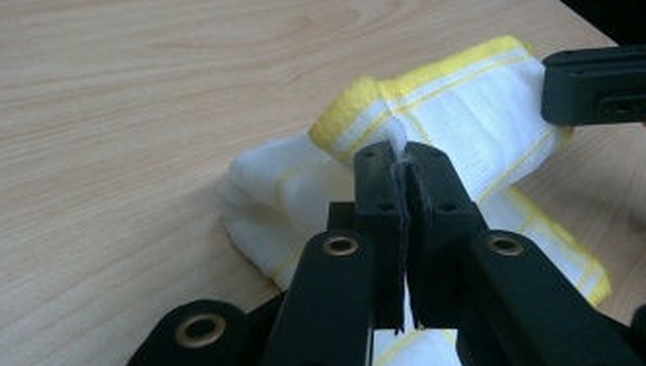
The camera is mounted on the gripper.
Query: Is the point at (512, 6) less than 30 cm out from the lens?
Result: No.
Query: Is the point at (627, 55) less than 10 cm out from the lens?
Result: No.
Query: Is the point at (565, 152) less than 50 cm out from the lens?
Result: Yes.
Query: Is the point at (45, 279) less than 10 cm out from the lens?
Result: No.
Query: Is the point at (96, 345) less than 6.3 cm out from the lens?
Result: No.
Query: Is the point at (477, 363) less than 4 cm out from the lens?
Result: No.
Query: What's the camera's distance to the point at (368, 187)? Round it.
Result: About 9 cm.
Query: Calculate the distance from the point at (565, 152) to the point at (96, 345). Round it.
Result: Around 27 cm, point to point.
